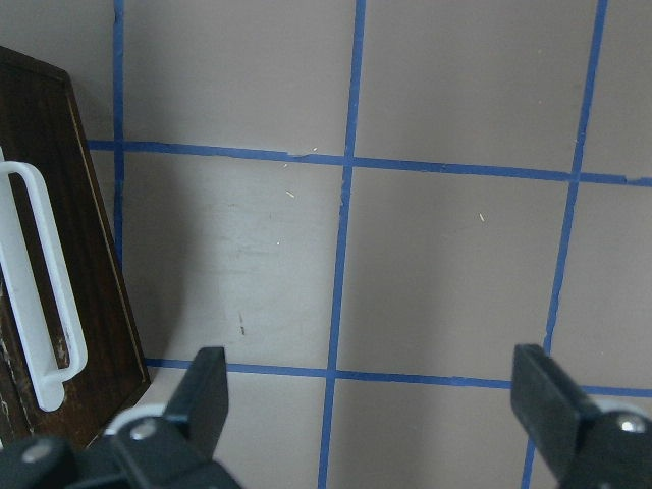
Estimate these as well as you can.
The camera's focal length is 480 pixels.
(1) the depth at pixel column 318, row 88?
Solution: About 48.2cm
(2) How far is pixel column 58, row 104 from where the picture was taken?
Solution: About 45.2cm
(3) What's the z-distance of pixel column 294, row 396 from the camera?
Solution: About 53.7cm
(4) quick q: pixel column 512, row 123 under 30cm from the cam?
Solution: No
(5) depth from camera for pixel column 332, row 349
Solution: About 52.8cm
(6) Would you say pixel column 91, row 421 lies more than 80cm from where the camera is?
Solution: No
